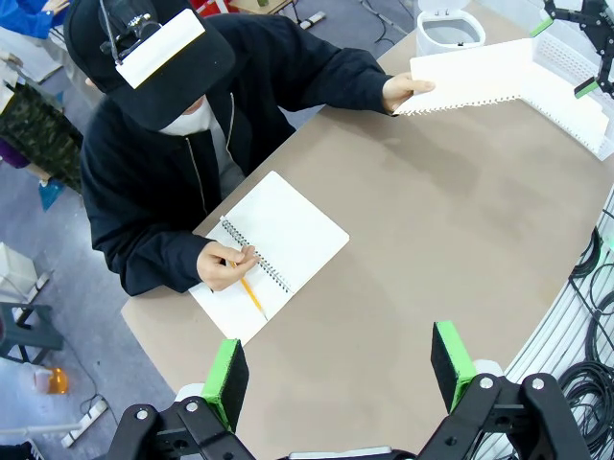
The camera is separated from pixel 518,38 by 676 millimetres.
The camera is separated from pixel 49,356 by 1651 millimetres.
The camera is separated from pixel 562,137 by 577 millimetres.
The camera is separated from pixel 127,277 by 606 millimetres.
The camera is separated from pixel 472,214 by 573 millimetres.
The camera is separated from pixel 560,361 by 570 millimetres.
